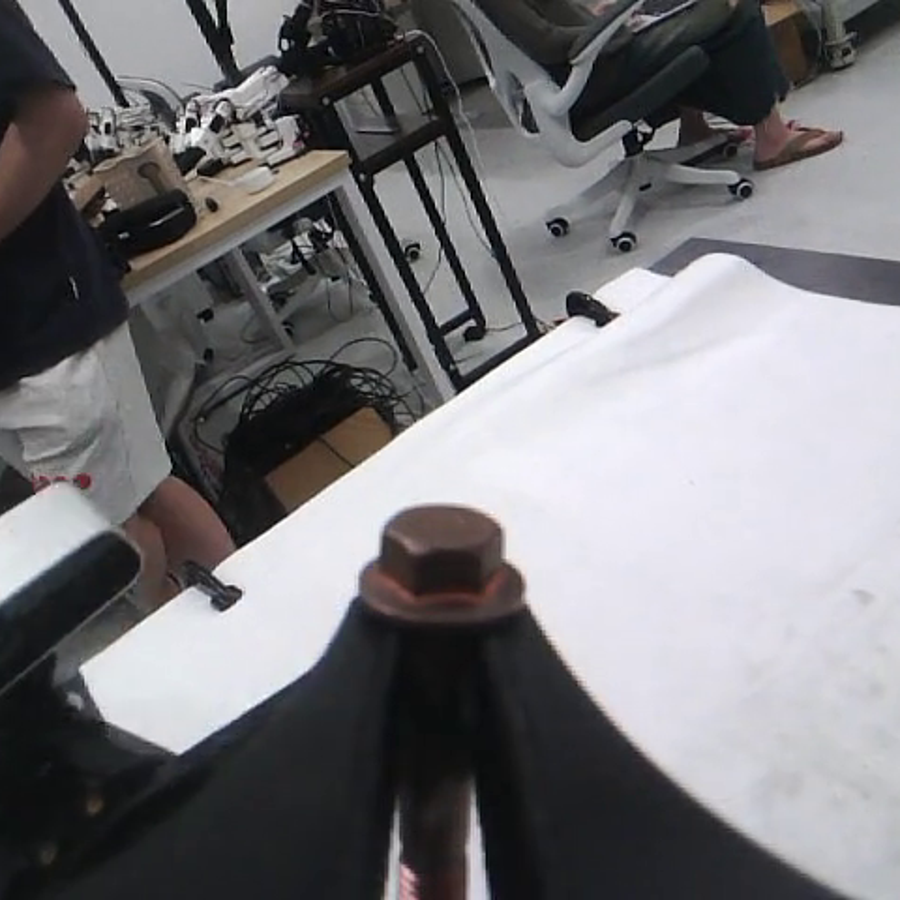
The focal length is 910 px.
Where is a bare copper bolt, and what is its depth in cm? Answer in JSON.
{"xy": [443, 570], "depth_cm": 11.0}
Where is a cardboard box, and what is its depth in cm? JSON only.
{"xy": [362, 432], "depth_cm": 209.3}
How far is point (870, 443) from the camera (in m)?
0.563
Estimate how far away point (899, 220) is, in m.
2.254
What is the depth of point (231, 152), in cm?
200.3
